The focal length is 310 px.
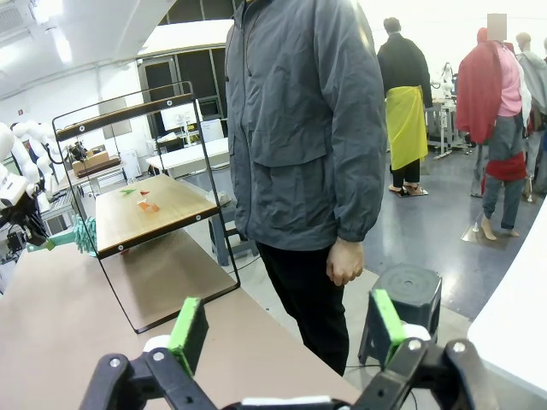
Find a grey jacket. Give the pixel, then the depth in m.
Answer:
[299,128], 0.600 m

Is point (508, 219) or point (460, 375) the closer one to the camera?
point (460, 375)

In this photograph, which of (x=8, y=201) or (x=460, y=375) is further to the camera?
(x=8, y=201)

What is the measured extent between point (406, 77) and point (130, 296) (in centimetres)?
284.1

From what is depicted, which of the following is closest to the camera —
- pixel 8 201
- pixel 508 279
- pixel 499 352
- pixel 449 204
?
pixel 499 352

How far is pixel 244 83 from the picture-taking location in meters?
0.66

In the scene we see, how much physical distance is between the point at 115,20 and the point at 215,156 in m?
3.15

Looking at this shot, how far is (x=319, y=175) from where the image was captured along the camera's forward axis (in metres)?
0.62

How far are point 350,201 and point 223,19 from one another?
6679 millimetres

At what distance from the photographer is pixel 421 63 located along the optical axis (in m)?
2.45

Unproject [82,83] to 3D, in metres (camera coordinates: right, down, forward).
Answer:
(-3.781, -2.540, 4.877)

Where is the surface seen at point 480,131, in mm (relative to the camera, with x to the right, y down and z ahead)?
(1378, -538, 1677)

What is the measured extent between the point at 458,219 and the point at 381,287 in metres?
1.62

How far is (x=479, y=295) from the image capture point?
4.709 ft

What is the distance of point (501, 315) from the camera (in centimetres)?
35.0

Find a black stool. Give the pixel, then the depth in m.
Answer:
[410,291], 1.077 m

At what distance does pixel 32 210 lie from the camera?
0.55m

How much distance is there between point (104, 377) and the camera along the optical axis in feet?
0.26

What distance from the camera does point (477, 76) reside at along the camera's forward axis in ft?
5.18

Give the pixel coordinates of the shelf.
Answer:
(146, 209)
